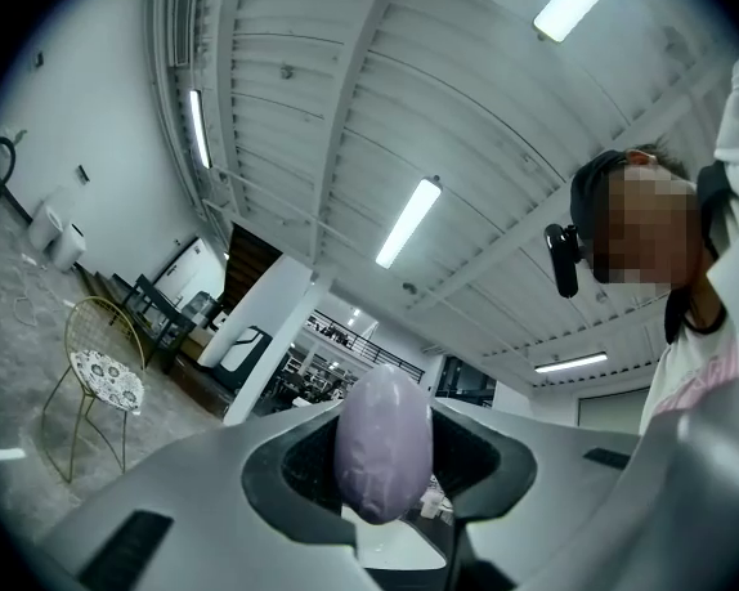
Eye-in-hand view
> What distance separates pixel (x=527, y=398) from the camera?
I'd say 338.7cm.
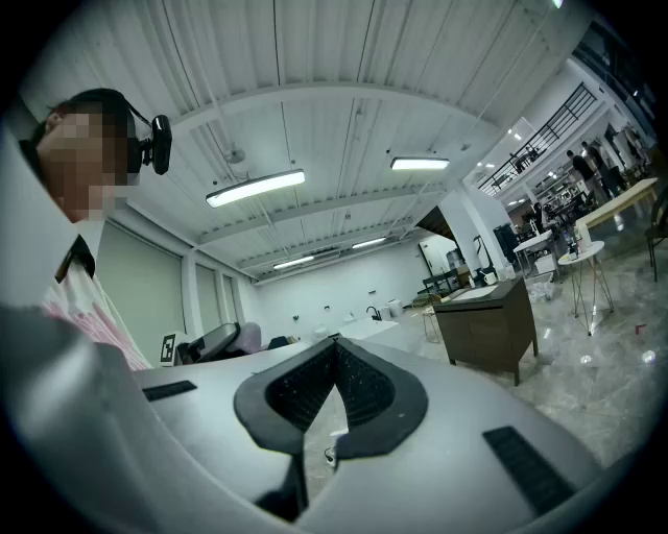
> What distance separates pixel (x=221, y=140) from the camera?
I'd say 109.9cm.
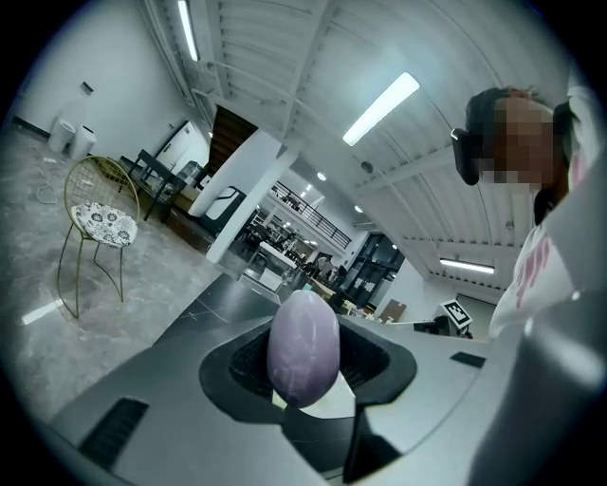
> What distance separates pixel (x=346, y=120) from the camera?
I'd say 155.7cm.
